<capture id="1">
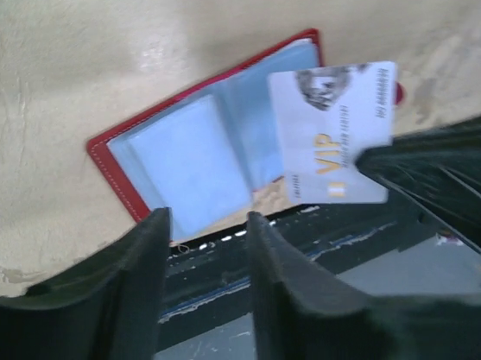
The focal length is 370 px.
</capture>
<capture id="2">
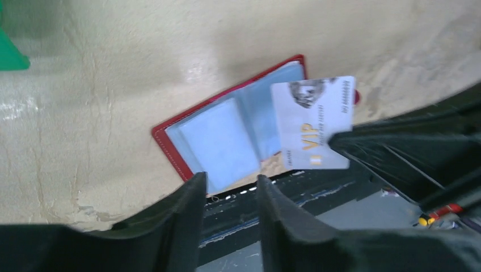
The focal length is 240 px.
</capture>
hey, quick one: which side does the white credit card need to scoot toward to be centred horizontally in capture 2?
left
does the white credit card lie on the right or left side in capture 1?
right
